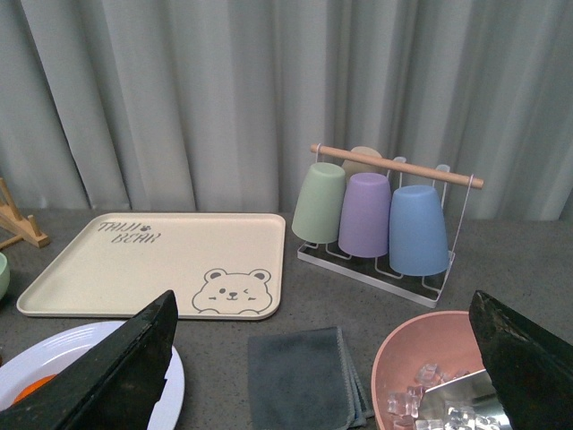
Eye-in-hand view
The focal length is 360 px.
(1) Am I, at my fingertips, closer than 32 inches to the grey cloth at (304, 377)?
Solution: yes
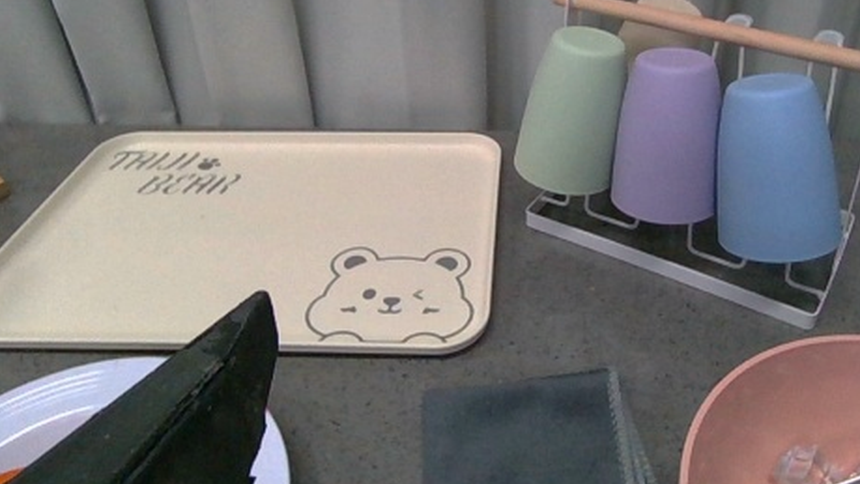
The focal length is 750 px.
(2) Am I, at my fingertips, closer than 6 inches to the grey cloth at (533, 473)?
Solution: no
